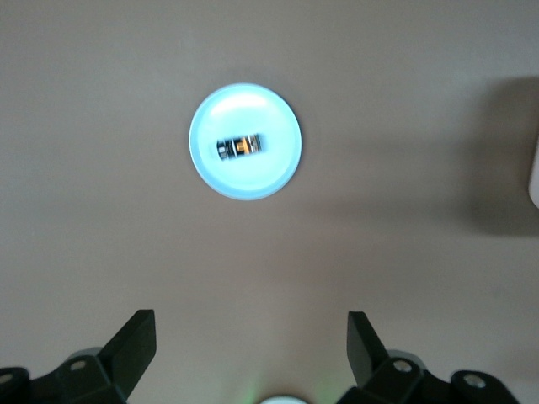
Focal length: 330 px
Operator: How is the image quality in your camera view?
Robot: Slightly soft, with dim, uneven lighting
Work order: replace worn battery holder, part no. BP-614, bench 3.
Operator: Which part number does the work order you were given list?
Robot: BP-614
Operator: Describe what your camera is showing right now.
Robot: My camera looks at a plain greyish surface where a small battery lies on a light blue round dish, with black gripper fingers at the bottom corners.
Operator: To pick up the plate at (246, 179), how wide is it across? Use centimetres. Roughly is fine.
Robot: Roughly 19 centimetres.
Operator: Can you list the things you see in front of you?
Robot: I see a light blue round dish, a battery, my two black gripper fingers, and parts of pale objects at the right and bottom edges.
